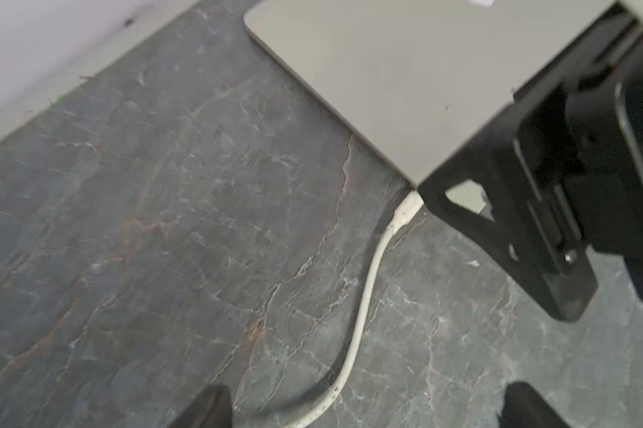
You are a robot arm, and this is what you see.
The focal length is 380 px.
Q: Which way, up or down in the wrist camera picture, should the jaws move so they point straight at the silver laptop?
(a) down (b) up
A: (b)
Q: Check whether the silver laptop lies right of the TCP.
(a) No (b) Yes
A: (b)
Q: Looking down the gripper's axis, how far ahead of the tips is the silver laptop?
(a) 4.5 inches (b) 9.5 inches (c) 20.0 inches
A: (b)
